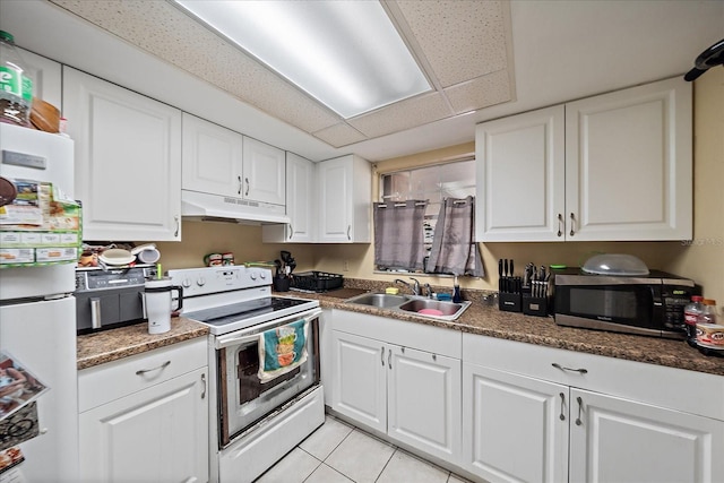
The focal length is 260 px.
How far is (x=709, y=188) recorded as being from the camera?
3.79 feet

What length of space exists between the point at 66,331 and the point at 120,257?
2.28 ft

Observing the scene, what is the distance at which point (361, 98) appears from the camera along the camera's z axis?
1514mm

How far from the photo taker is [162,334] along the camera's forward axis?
1.26 metres

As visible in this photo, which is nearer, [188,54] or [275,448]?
[188,54]

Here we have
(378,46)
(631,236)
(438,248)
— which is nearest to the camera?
(378,46)

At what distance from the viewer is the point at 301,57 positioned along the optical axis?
1.18m

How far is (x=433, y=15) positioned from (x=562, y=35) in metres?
0.53

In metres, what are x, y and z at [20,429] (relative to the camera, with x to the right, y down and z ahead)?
(-0.95, 0.52, 0.72)

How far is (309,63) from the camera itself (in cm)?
123

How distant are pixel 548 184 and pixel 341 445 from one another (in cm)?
214

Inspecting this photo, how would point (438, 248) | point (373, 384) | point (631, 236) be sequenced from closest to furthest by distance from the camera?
point (631, 236)
point (373, 384)
point (438, 248)

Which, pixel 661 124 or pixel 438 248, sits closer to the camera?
pixel 661 124

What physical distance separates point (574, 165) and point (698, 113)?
481 millimetres

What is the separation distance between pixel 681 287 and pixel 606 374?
0.54 meters

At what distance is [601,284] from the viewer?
4.34ft

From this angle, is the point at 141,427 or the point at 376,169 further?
the point at 376,169

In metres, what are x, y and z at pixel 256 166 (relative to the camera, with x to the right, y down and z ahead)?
(-0.83, -0.59, 2.05)

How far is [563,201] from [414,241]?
3.69ft

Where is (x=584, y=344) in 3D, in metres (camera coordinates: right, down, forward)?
(0.99, 0.46, 1.17)

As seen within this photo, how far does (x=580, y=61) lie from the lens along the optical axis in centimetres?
117

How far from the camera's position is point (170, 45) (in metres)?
1.08

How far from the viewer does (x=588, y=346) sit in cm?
115
